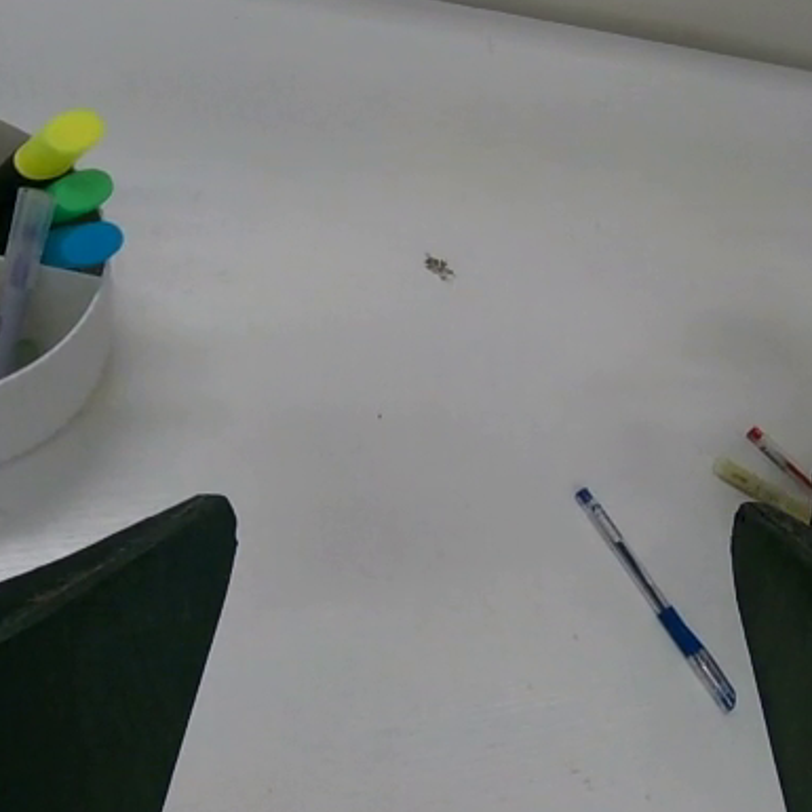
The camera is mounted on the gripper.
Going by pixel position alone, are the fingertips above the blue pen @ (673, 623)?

Yes.

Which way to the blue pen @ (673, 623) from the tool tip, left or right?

Right.

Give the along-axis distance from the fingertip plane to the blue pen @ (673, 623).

13 cm.

